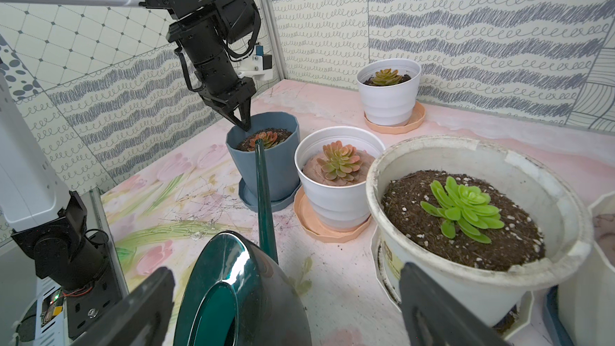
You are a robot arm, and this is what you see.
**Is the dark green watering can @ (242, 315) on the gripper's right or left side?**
left

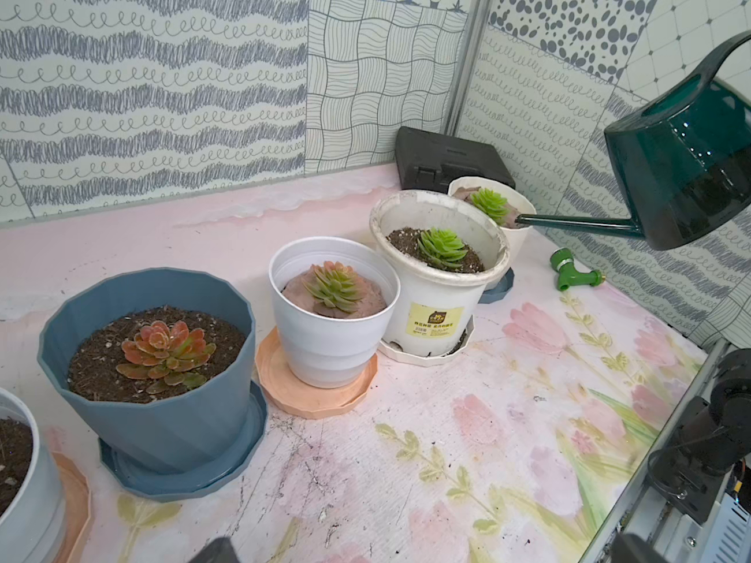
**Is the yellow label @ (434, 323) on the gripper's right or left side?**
right

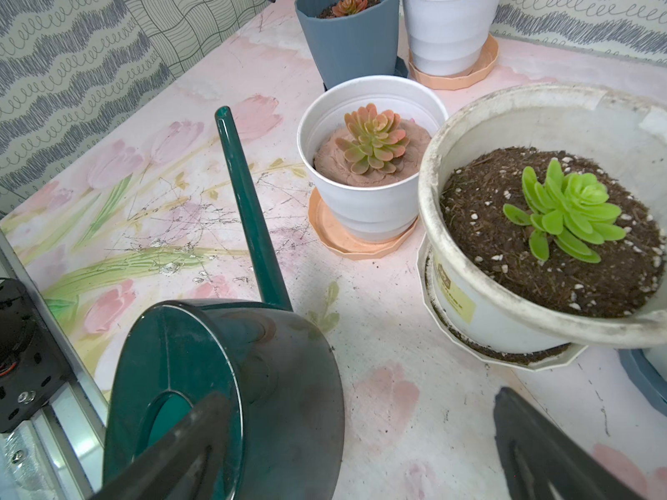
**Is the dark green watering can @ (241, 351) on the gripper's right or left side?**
left

